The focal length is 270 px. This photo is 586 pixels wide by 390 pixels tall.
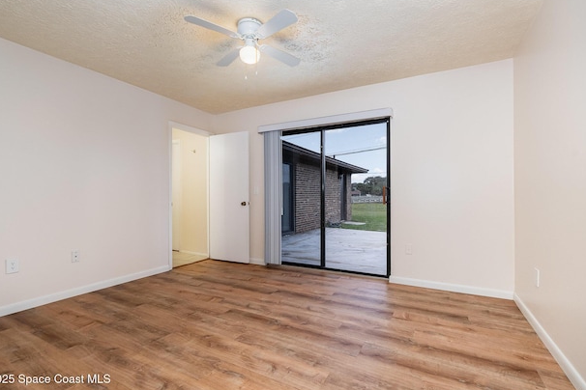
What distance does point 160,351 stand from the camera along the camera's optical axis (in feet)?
6.16

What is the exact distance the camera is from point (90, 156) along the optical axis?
3053 millimetres

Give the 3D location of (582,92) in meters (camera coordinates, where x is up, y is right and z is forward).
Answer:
(0.57, 1.61, 1.53)

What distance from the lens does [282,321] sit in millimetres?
2326

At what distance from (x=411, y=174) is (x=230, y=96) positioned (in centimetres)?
269

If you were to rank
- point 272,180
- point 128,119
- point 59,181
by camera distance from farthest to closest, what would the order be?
1. point 272,180
2. point 128,119
3. point 59,181

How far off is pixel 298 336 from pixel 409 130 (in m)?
2.63

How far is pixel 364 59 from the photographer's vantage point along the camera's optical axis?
2854 mm

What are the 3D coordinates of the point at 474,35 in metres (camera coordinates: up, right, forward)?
(1.43, 1.62, 2.43)

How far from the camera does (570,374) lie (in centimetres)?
161

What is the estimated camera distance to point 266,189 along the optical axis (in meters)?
4.28

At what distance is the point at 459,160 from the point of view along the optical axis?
3.07 meters

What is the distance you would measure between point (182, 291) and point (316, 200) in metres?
2.19

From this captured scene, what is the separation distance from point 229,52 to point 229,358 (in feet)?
8.45

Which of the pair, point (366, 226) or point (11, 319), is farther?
point (366, 226)

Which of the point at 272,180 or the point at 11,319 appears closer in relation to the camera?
the point at 11,319

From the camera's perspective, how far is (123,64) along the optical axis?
290 cm

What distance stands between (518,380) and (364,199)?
2440 millimetres

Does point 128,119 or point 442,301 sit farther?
point 128,119

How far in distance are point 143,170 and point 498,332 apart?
417cm

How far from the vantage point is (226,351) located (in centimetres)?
188

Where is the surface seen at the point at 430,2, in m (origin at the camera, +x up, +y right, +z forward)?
(1.44, 1.02, 2.01)

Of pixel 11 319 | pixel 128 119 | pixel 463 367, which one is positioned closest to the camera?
pixel 463 367
